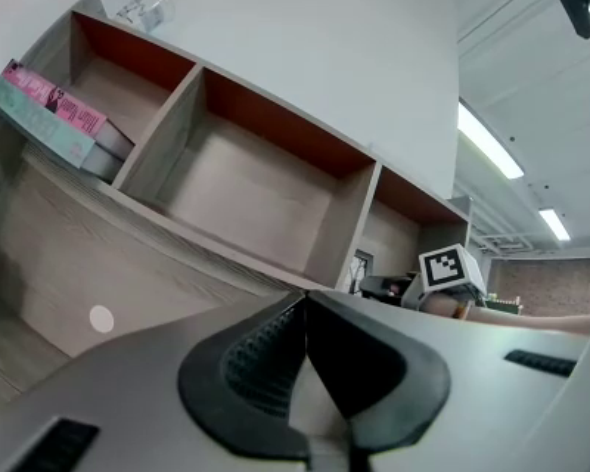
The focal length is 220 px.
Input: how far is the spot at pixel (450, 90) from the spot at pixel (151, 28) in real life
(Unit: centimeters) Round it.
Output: 89 centimeters
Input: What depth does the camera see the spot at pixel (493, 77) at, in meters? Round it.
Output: 1.10 meters
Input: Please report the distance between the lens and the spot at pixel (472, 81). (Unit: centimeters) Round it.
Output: 124 centimeters
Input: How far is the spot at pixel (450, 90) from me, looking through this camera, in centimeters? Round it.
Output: 56 centimeters
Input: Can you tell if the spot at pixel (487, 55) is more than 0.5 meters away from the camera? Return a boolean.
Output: true
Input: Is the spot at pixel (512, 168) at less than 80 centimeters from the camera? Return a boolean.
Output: false
